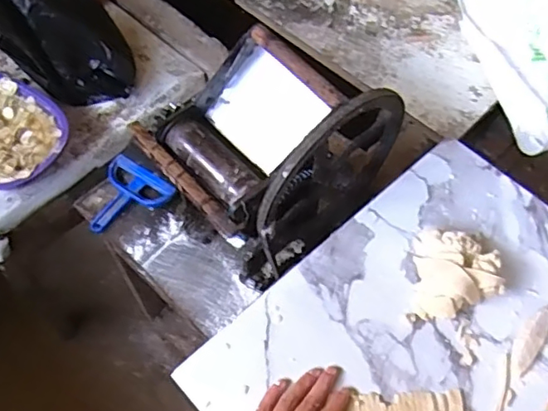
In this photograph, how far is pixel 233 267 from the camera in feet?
3.063

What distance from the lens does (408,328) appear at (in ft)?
2.128

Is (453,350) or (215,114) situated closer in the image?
(453,350)

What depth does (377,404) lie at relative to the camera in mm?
598

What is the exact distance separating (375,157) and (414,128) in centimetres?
28.6

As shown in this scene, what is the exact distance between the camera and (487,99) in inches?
44.08

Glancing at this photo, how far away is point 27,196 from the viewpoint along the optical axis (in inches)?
40.71

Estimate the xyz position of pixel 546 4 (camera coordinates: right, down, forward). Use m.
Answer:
(0.524, -0.386, 1.078)

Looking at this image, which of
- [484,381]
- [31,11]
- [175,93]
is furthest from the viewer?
[175,93]

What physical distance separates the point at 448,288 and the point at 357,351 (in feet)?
0.415

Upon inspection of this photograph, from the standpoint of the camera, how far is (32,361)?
163.8cm

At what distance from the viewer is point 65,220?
1.116 meters

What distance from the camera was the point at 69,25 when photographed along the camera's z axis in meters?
1.030

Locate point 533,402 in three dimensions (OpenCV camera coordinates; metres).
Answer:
(0.280, 0.212, 0.606)

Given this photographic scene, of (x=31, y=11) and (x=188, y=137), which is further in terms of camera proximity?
(x=31, y=11)

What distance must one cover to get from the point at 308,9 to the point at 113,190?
23.56 inches

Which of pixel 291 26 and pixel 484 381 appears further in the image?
pixel 291 26

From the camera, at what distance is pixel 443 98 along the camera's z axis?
3.692 ft

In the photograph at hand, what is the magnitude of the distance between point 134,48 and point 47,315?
0.872 meters

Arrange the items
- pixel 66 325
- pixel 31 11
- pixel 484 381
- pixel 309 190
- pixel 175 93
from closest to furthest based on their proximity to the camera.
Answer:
pixel 484 381 < pixel 309 190 < pixel 31 11 < pixel 175 93 < pixel 66 325

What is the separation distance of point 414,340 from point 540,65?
2.244 ft

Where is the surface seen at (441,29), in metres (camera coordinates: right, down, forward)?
(0.365, -0.384, 1.227)

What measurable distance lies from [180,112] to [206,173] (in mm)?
105
